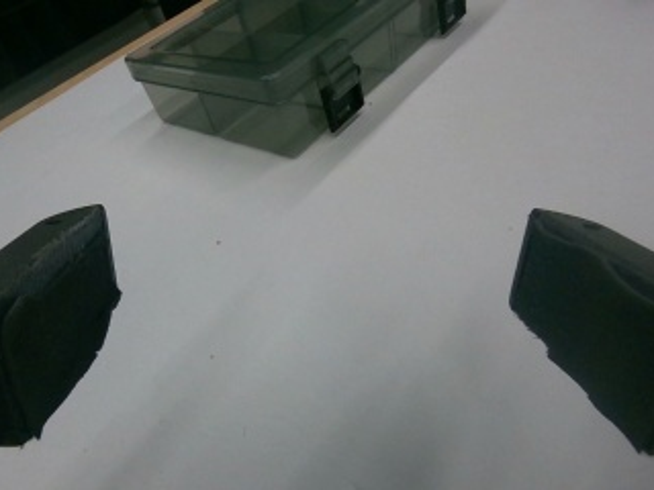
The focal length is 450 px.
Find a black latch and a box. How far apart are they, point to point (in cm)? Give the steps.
Black latch: pixel (340, 72), depth ≈ 22.0 cm
Box: pixel (258, 76), depth ≈ 20.4 cm
Gap across the image ≈ 4.1 cm
Depth gap = 22.0 − 20.4 = 1.6 cm
Total distance = √(gap across the image² + depth gap²) = √(4.1² + 1.6²) = 4.4 cm
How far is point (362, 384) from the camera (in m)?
0.137
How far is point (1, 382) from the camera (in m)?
0.065
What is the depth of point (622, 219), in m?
0.154
